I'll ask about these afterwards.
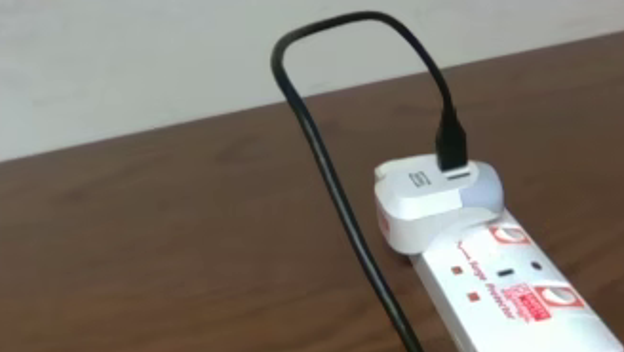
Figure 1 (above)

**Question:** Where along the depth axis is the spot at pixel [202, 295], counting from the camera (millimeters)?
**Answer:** approx. 379mm

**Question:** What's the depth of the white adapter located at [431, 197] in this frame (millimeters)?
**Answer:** approx. 337mm

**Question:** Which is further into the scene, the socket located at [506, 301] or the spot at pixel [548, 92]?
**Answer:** the spot at pixel [548, 92]

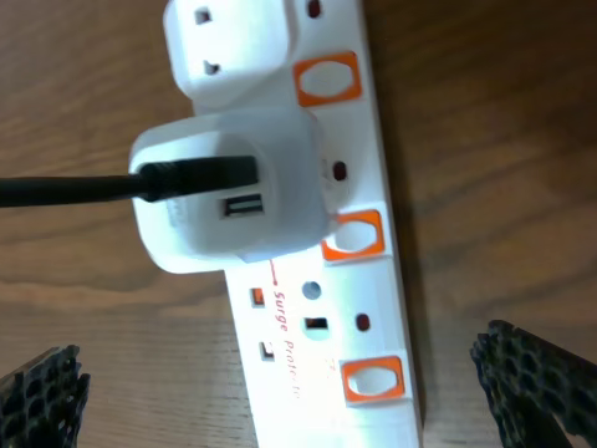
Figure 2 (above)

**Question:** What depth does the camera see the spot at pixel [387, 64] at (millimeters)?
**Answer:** approx. 153mm

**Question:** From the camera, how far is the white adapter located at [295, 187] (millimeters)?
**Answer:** approx. 114mm

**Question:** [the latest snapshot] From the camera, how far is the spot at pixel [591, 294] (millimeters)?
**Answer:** approx. 146mm

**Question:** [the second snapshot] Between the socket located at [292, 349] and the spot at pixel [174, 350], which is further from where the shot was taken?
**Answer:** the spot at pixel [174, 350]

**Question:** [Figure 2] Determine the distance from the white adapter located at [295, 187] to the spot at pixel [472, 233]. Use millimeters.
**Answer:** approx. 77mm

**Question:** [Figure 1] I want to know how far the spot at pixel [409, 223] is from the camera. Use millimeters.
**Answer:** approx. 335mm

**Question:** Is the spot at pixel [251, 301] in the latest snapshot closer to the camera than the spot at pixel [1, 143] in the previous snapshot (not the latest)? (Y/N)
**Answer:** Y

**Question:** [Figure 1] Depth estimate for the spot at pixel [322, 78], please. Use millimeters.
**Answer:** approx. 628mm

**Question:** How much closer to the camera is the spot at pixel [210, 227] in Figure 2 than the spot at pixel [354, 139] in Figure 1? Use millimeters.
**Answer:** 409mm

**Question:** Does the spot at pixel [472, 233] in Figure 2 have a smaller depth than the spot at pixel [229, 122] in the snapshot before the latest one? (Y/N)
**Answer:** Y

